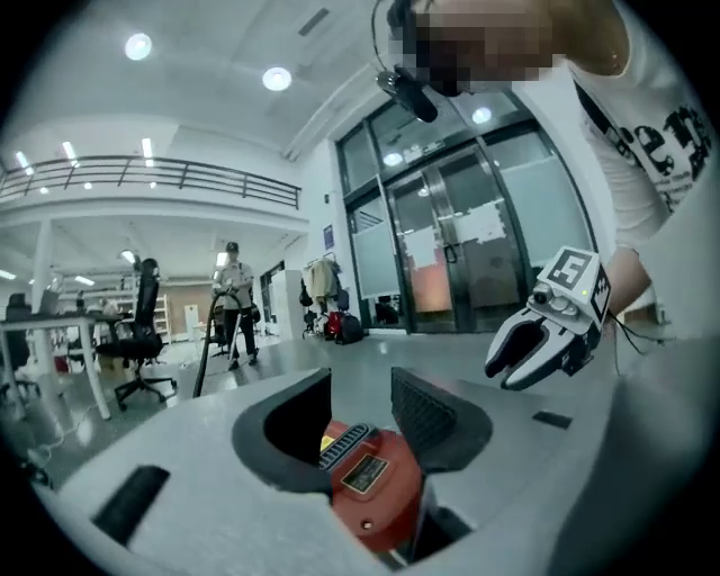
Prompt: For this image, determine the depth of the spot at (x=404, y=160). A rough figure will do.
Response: About 2.58 meters

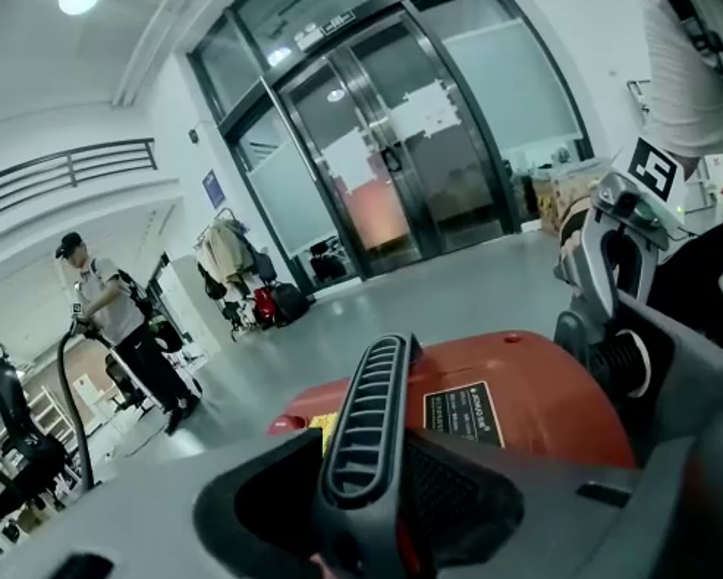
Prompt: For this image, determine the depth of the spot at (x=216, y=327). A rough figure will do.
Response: About 3.14 meters

